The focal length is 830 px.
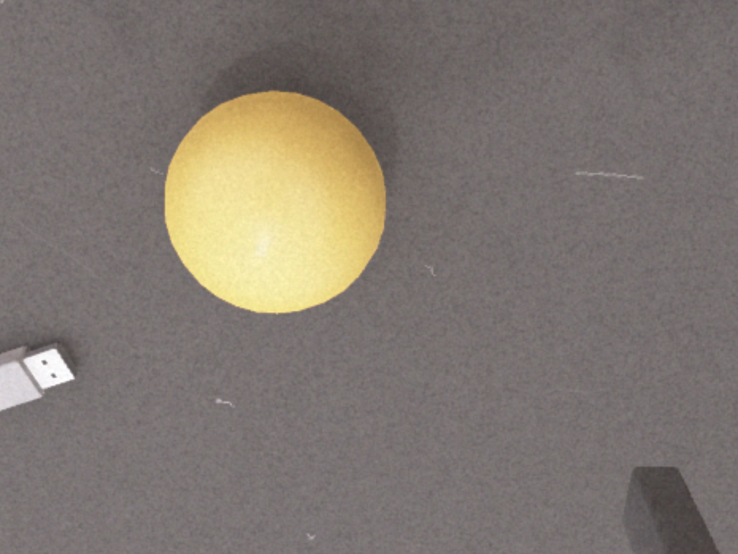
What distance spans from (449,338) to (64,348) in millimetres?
123

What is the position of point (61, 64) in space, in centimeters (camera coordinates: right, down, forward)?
(-8.3, -5.7, 22.5)

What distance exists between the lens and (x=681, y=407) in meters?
0.272

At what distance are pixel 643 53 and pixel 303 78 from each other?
90 millimetres

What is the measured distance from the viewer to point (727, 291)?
251 millimetres

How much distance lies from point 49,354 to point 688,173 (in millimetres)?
198

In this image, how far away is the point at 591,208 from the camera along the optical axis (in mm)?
240

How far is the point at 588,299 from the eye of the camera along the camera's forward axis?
0.254 metres

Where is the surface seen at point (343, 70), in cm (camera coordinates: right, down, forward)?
(-0.7, -5.5, 22.4)

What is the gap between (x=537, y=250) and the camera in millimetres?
247

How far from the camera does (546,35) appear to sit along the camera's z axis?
21.8 cm

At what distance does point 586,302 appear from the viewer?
254 millimetres

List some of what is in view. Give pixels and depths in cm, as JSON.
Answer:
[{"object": "USB stick", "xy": [0, 381], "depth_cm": 26.2}, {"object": "ball", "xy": [275, 202], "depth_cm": 18.4}]

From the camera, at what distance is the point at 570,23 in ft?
0.709
